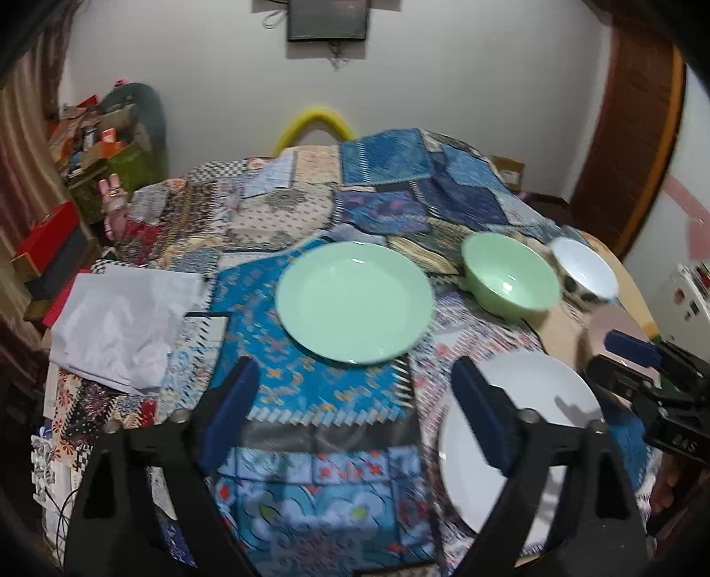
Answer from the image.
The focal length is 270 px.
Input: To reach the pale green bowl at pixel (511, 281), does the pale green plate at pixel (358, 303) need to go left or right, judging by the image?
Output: Right
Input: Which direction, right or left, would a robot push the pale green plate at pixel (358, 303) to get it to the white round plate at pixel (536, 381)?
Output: Right
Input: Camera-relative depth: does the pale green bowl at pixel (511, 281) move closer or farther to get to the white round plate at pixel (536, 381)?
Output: Closer
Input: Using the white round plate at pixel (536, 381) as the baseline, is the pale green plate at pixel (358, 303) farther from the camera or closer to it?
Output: Farther
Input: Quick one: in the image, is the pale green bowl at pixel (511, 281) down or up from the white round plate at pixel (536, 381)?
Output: Up
